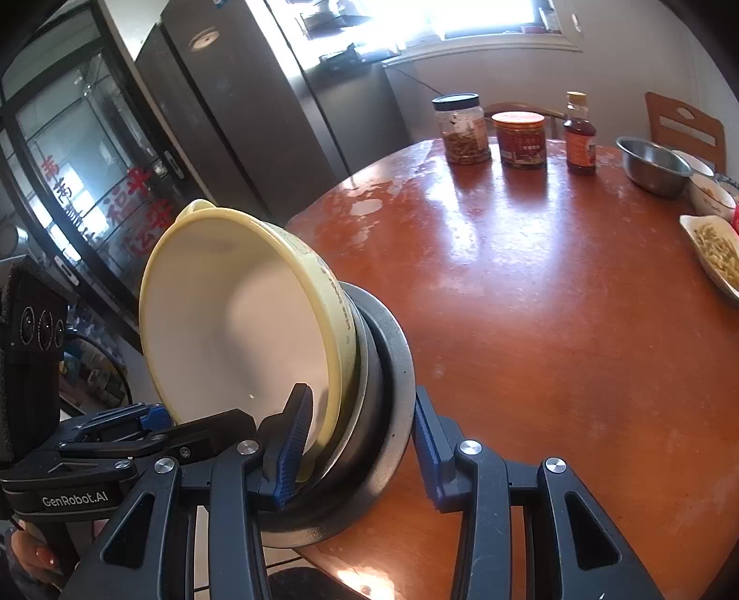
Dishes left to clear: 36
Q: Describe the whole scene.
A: A black gripper holds a stack of bowls, with a yellow-rimmed one innermost, at the edge of a shiny wooden table. Jars, a bottle, a metal bowl and some dishes sit toward the far side and right of the table. Behind it are a bright window, tall dark grey appliances or cabinets, and a glass door with red lettering.
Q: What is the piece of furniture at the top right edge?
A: A wooden chair
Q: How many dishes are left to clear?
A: There are 36 dishes left to clear.
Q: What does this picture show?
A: A gripper holds a stack of bowls beside a round, reddish-brown wooden table with jars, a bottle and dishes on it.
Q: Estimate the distance between the camera and the point at [218, 293]. (Unit: mm)
A: about 136 millimetres
Q: Depth of the point at [221, 445] from the viewer in mm?
A: about 108 millimetres
Q: Has the point at [227, 471] got more than 26 millimetres of space between it and the camera? Return a boolean.
A: true
